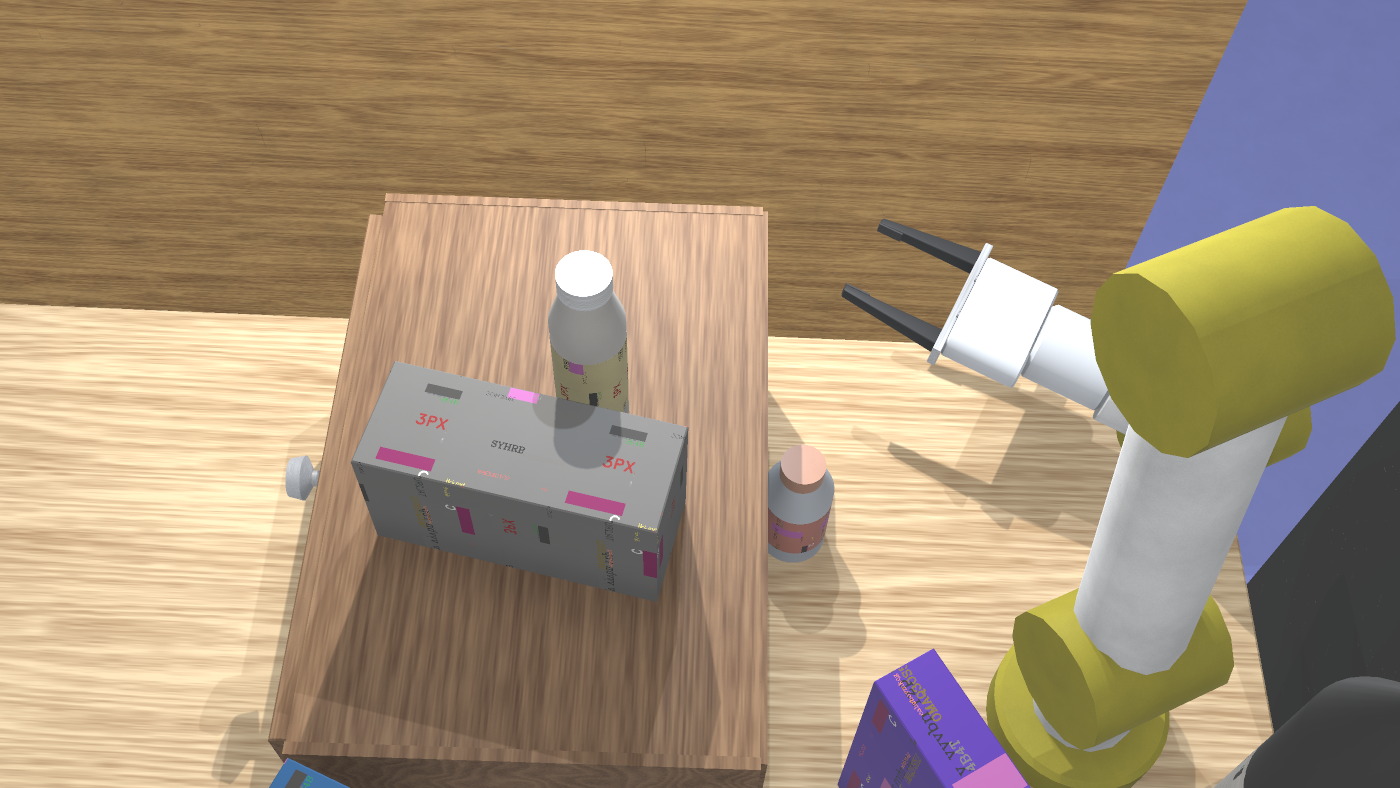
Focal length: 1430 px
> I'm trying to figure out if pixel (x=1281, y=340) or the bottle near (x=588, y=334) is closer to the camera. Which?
pixel (x=1281, y=340)
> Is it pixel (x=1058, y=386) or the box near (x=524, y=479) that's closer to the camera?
the box near (x=524, y=479)
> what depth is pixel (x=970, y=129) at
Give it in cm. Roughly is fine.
approx. 121 cm
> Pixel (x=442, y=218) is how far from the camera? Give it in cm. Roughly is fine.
approx. 93 cm
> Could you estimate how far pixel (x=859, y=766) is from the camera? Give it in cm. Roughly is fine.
approx. 86 cm
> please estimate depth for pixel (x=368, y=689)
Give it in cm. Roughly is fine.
approx. 76 cm
